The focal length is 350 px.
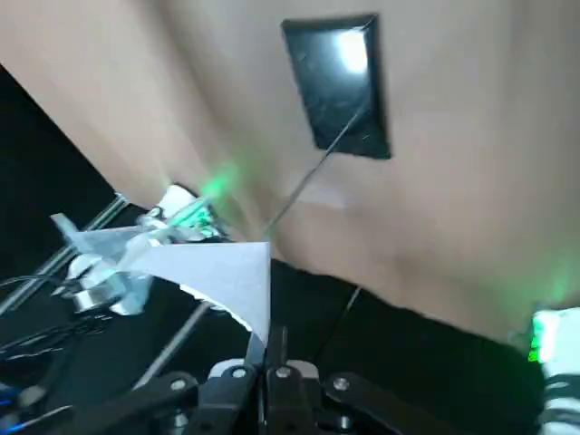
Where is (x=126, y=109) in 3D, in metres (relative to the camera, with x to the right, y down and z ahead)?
(-0.436, -0.291, 0.923)

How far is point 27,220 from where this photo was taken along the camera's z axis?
1425 mm

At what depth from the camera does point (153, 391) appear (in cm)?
9.9

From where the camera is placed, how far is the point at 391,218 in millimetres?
647

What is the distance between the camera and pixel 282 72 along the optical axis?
1.738ft

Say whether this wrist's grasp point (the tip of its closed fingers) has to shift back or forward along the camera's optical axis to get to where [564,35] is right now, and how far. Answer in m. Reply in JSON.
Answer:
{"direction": "forward", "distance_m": 0.161}

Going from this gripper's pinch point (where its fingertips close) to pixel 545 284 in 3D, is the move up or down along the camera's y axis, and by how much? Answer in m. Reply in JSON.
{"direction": "down", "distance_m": 0.049}

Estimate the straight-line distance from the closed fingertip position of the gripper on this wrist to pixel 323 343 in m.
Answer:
0.842

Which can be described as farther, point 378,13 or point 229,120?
point 229,120

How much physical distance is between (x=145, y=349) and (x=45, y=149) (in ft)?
2.986

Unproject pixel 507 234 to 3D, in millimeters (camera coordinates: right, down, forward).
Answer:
(324, 23, 523)

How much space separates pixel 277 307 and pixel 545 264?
0.698 meters

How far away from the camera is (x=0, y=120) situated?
1265mm

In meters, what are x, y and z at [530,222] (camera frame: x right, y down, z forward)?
(0.333, 0.005, 0.484)

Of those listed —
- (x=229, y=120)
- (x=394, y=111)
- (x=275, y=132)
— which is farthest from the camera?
(x=229, y=120)

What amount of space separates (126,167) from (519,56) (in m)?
1.254

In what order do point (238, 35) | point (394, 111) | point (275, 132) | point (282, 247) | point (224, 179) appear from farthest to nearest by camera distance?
point (282, 247), point (224, 179), point (275, 132), point (238, 35), point (394, 111)

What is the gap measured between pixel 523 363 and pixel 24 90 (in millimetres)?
1745

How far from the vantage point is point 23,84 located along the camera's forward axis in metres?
1.241

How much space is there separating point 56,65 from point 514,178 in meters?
1.135

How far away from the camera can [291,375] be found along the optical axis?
0.105m

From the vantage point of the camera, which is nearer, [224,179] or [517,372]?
[517,372]

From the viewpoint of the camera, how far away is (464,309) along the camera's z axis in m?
0.741

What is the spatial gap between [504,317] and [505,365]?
5.19 inches

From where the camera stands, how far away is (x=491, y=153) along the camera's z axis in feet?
1.442

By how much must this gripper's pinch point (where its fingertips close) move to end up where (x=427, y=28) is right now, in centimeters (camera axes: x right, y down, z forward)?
(15.4, -25.9, 21.7)

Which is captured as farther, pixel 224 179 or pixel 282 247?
pixel 282 247
